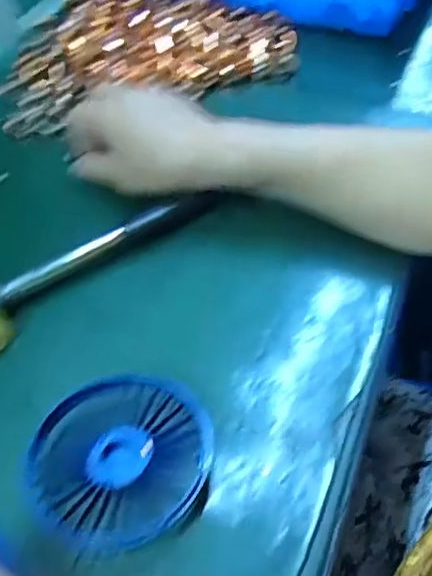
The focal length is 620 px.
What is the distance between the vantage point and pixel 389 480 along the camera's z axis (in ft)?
1.81

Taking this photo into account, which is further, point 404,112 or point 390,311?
point 404,112

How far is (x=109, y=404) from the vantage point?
0.33 meters

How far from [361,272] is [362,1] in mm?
273

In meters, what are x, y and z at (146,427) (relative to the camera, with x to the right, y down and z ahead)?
(-0.035, 0.072, 0.327)

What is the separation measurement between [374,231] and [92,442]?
0.694ft

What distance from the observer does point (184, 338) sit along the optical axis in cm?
37.1

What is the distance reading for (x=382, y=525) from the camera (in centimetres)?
50.5

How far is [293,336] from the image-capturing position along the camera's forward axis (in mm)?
364

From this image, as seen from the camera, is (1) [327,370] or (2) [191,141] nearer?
(1) [327,370]

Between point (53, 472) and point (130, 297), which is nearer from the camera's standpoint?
point (53, 472)

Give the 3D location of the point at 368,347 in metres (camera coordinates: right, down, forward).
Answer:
(0.090, 0.035, 0.355)

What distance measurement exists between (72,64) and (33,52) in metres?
0.04

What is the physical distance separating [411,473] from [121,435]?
1.047ft

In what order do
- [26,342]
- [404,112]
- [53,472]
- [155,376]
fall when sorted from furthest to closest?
[404,112], [26,342], [155,376], [53,472]

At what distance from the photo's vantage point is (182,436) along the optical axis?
326 mm

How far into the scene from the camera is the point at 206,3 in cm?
57.5

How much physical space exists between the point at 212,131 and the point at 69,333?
0.503 ft

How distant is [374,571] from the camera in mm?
481

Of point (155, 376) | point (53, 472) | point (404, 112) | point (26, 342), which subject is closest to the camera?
point (53, 472)

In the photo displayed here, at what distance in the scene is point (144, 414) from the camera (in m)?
0.33

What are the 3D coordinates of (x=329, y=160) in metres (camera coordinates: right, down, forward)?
(0.073, -0.082, 0.388)

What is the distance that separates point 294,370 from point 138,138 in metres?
0.18
